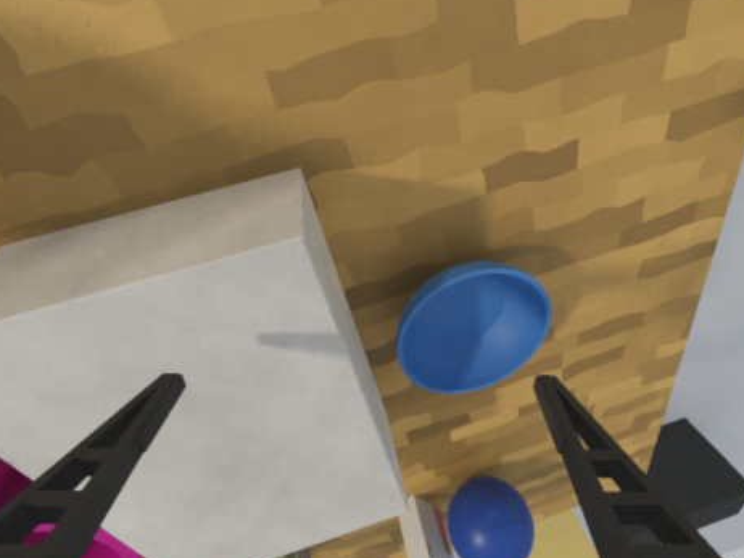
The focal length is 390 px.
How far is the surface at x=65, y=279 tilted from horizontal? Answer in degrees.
90 degrees.
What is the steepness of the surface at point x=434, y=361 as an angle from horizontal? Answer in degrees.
54 degrees.
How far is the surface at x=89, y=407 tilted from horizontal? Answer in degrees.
0 degrees.
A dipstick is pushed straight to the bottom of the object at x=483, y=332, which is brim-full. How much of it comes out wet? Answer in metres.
0.023 metres.
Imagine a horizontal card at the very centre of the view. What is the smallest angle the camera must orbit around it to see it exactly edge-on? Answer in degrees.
55 degrees.
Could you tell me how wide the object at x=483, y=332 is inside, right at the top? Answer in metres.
0.076 metres.
